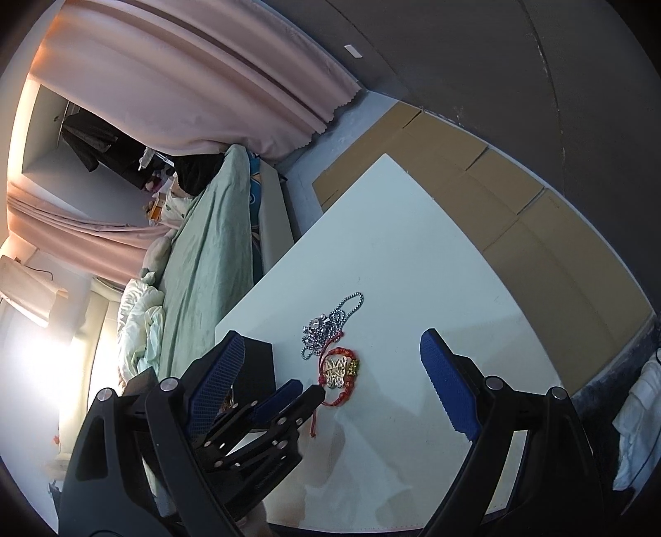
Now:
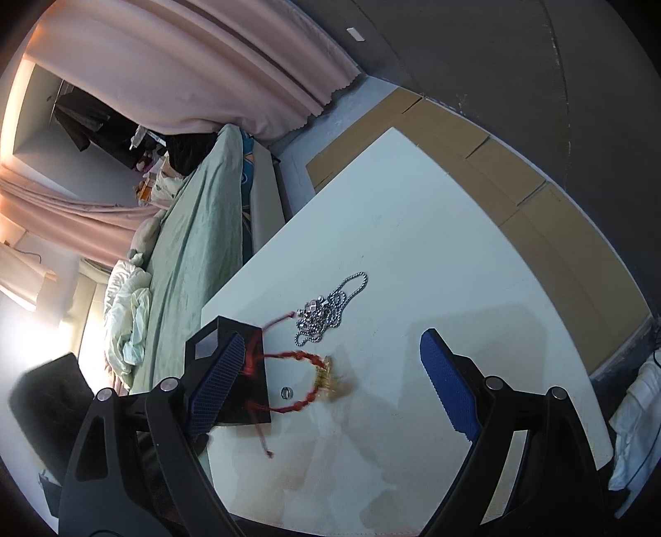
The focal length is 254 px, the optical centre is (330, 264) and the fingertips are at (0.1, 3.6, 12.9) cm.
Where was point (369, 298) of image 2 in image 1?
[366, 315]
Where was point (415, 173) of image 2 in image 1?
[406, 197]
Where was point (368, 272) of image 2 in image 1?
[364, 292]
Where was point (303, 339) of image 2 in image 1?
[308, 353]
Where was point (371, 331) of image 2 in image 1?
[368, 344]
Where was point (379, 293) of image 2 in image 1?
[374, 311]
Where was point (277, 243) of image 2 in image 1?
[285, 266]
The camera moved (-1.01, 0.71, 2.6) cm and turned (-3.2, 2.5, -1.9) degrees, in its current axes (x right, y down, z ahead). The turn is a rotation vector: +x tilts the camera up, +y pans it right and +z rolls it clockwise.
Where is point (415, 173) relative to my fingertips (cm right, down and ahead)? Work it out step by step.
Match in image 1: (406, 197)
Lens distortion: too large to triangulate
Depth ≈ 22.0 cm
Right of the camera ≈ 8.1 cm
Down from the camera ≈ -8.6 cm
From the fingertips = (right, down, depth) − fingertips = (8.1, -8.6, 22.0) − (0.1, 3.6, 12.9) = (8.0, -12.2, 9.1) cm
Between the fingers? no
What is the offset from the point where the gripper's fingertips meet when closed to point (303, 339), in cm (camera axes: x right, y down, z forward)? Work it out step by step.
Match in image 1: (308, 353)
Lens distortion: small
With the camera's turn undone = (308, 353) rotated by (3.2, -2.5, 1.9) degrees = (295, 337)
Parallax in x = 295 − 303 = -8 px, too small to triangulate
Depth ≈ 24.2 cm
Right of the camera ≈ -2.7 cm
Down from the camera ≈ 7.4 cm
From the fingertips = (right, down, depth) − fingertips = (-2.7, 7.4, 24.2) − (0.1, 3.6, 12.9) = (-2.8, 3.8, 11.3) cm
Between the fingers? no
